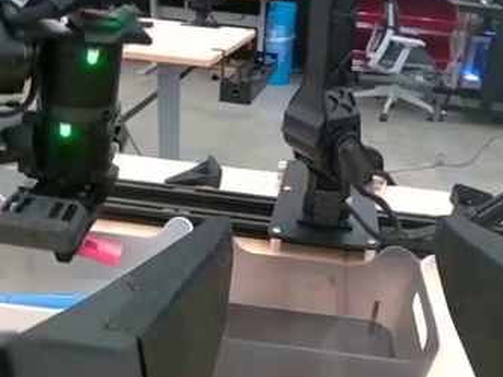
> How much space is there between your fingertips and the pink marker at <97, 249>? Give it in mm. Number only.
396
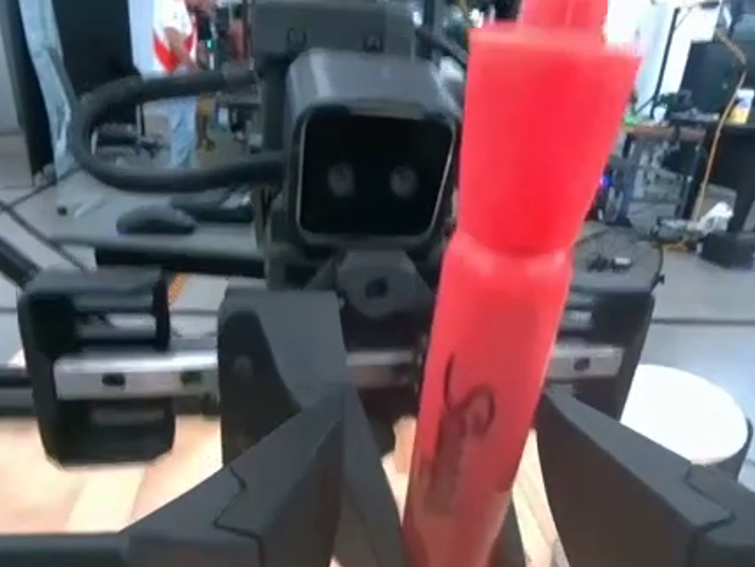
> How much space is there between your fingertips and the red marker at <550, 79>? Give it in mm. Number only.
68
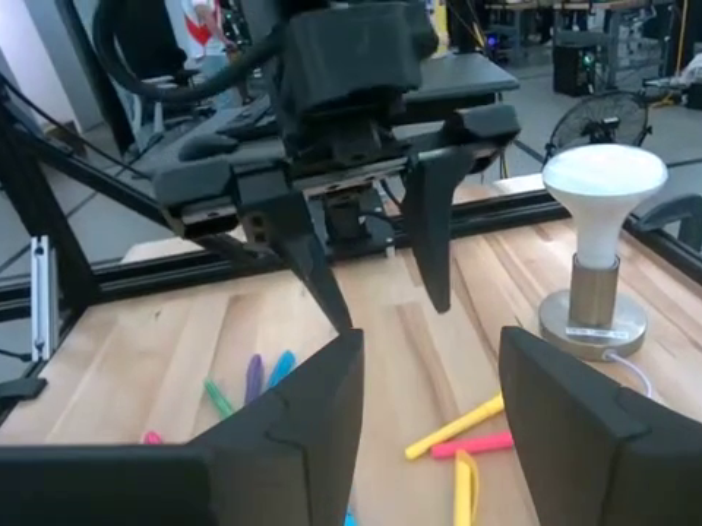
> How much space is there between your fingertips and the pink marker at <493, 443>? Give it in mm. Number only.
281
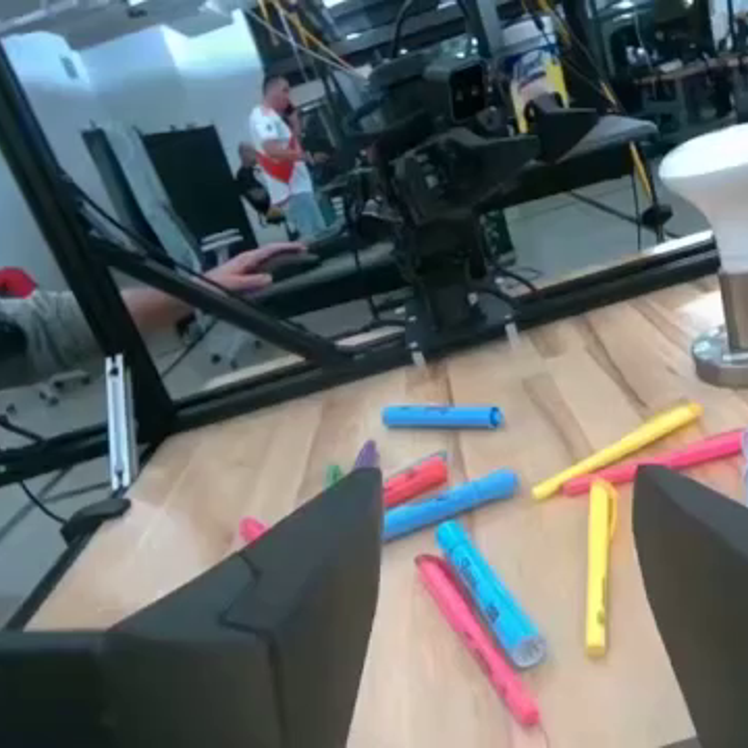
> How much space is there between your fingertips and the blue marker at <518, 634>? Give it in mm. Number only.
227
